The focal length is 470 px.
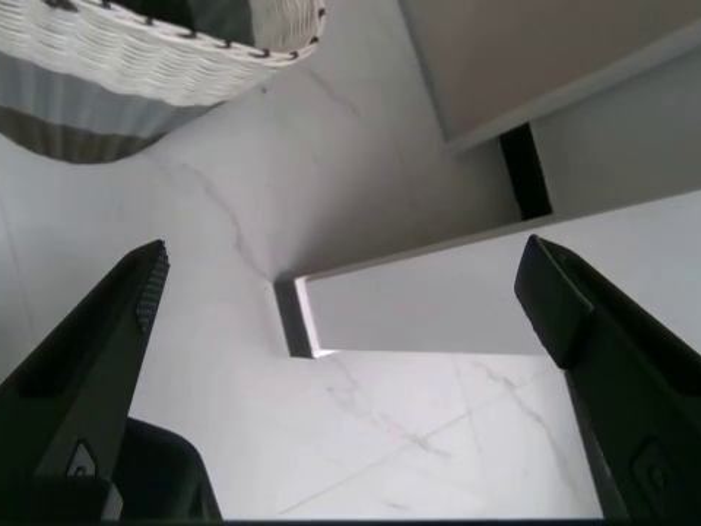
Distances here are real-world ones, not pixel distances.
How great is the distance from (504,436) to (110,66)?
1.21m

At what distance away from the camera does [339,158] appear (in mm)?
1069

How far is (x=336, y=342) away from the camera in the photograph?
80.3 cm

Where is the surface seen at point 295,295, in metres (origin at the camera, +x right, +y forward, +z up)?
(-0.103, 0.867, -0.060)

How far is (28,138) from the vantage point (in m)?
0.66

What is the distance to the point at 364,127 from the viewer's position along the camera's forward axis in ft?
3.68

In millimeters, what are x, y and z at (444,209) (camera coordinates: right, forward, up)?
(238, 1237, 137)

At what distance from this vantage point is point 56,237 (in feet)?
2.36

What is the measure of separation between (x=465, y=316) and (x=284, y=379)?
0.47 m

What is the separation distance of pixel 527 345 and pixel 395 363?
0.58 meters

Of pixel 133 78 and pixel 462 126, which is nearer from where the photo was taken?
pixel 133 78

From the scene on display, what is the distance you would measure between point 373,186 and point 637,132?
0.58m

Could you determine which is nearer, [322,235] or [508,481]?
[322,235]

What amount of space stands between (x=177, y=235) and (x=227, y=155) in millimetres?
192

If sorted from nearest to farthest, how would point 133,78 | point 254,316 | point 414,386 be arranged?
point 133,78 < point 254,316 < point 414,386

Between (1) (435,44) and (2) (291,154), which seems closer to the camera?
(2) (291,154)

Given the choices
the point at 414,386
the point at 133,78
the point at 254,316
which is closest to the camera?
the point at 133,78

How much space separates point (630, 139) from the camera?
1.09 meters

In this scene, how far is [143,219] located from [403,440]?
2.380 feet

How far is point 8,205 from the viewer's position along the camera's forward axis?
26.96 inches

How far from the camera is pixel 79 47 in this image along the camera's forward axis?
0.43 metres

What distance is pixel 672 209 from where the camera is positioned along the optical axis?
39.7cm

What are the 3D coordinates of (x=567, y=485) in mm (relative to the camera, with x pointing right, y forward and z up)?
(612, 1384, -632)
